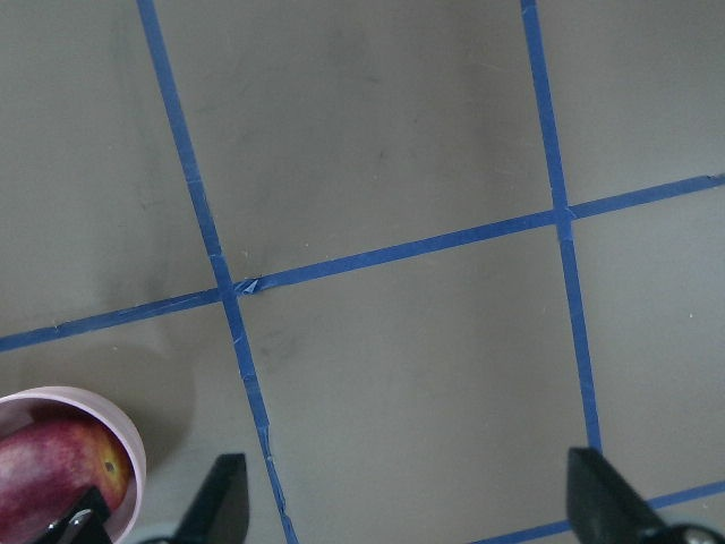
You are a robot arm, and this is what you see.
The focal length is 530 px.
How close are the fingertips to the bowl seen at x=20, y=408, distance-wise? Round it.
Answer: I'd put it at 0.28 m.
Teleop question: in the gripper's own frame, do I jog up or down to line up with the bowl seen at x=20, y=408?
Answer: It's down.
